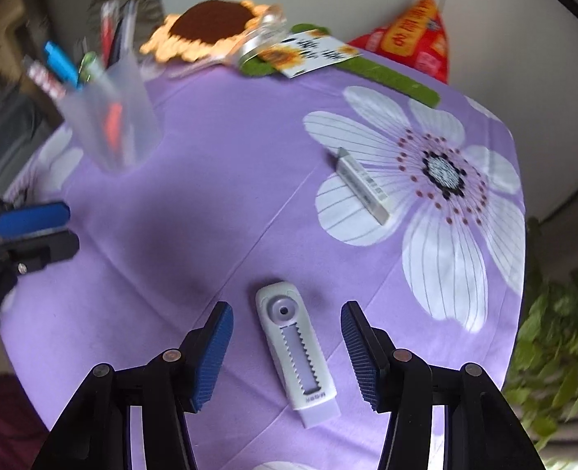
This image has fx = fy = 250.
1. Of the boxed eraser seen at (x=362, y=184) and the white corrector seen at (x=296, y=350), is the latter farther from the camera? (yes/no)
No
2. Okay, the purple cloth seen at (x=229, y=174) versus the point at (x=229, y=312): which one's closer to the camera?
point at (x=229, y=312)
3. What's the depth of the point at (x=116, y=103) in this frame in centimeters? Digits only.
13.4
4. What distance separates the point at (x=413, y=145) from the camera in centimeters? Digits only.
20.5
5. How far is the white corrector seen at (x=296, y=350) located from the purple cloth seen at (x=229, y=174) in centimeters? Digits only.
13.2
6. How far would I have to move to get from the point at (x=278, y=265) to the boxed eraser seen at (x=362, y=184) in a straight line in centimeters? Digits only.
7.8
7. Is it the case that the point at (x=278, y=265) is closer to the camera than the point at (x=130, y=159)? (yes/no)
Yes
